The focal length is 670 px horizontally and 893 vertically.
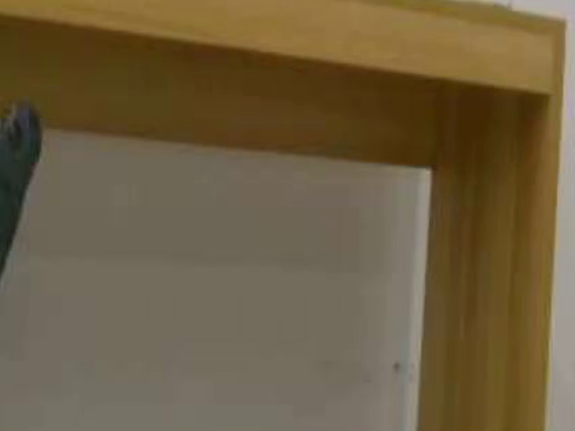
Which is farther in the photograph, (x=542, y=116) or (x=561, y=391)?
(x=561, y=391)

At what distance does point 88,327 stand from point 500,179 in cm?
85.2

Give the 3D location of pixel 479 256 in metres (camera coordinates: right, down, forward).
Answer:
(0.368, 0.056, 1.315)

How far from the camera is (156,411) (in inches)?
57.19

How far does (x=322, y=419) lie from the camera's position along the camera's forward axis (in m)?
1.560

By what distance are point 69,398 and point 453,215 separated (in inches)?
33.20

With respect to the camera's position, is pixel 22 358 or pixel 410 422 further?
pixel 410 422

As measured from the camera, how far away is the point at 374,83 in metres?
1.430

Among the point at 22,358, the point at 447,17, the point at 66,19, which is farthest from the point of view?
the point at 22,358

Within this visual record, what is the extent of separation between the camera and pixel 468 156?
53.43 inches

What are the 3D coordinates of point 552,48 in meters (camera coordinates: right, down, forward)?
(0.447, -0.213, 1.133)

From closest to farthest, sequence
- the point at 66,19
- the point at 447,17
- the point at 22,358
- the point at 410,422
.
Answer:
1. the point at 66,19
2. the point at 447,17
3. the point at 22,358
4. the point at 410,422

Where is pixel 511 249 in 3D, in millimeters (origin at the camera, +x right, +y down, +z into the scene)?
(401, 43, 1230)

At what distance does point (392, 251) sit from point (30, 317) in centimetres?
80.9

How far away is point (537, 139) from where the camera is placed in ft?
3.833

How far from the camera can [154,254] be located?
143.7 centimetres

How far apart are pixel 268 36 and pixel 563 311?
104.6 cm

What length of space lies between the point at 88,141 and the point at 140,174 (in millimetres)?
121

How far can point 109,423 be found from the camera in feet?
4.675

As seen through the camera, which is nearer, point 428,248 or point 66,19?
point 66,19

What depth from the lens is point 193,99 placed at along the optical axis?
1323 millimetres

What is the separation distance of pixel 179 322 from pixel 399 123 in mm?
578

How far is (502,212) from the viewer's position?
49.21 inches
